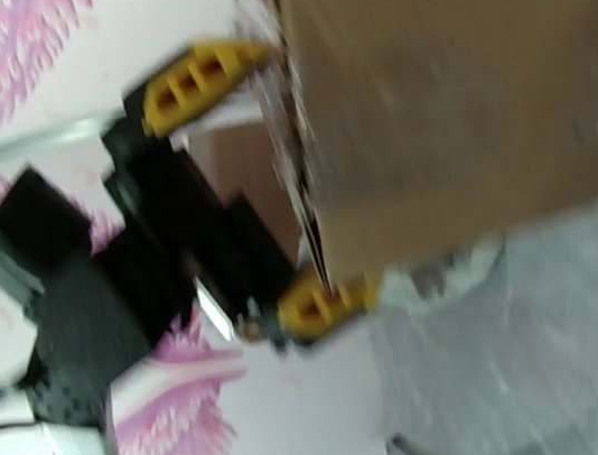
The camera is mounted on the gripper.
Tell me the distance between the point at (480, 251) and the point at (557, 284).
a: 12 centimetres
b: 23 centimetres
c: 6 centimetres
c
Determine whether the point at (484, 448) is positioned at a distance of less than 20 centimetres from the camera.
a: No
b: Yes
a
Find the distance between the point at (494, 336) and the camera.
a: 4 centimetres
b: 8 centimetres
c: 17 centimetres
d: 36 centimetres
d
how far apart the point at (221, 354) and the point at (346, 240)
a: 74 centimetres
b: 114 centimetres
a
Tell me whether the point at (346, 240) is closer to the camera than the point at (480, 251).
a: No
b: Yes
b
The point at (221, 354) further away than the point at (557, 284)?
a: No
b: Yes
b
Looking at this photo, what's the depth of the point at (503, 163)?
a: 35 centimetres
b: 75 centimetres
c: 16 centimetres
c
